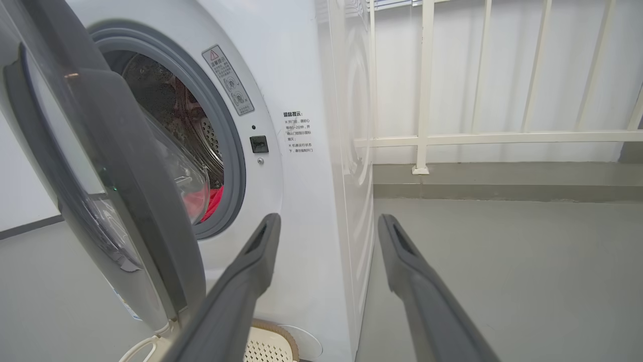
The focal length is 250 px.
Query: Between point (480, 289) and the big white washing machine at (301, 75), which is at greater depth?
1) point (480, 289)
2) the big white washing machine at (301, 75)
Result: 1) point (480, 289)
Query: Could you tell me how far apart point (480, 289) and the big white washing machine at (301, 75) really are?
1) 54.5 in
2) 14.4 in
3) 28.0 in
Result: 3) 28.0 in
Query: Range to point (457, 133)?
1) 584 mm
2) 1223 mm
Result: 2) 1223 mm
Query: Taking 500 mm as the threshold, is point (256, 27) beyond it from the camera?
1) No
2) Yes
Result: 1) No
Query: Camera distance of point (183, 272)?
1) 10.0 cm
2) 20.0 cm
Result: 2) 20.0 cm
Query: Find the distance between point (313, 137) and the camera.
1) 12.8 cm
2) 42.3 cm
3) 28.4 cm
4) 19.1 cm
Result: 3) 28.4 cm
